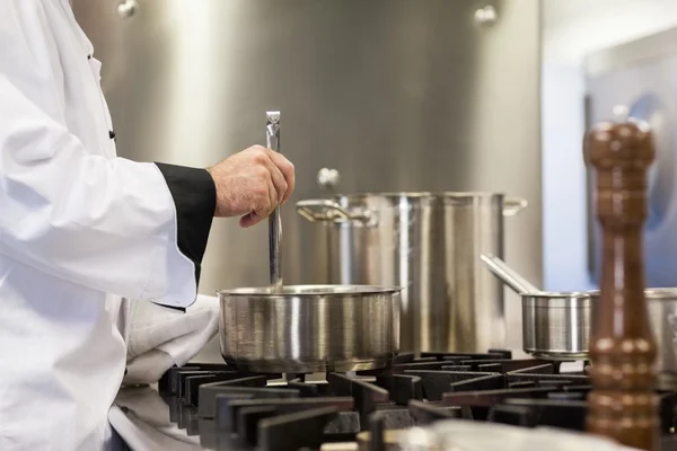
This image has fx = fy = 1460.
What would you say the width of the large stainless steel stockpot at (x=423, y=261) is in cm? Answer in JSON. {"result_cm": 27}
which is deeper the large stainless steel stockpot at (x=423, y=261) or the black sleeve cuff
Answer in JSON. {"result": "large stainless steel stockpot"}
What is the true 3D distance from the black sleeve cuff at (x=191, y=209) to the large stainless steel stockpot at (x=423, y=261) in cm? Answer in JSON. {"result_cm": 63}
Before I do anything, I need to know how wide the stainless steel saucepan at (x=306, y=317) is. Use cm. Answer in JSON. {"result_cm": 23}
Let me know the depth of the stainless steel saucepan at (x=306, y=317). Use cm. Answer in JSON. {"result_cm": 182}
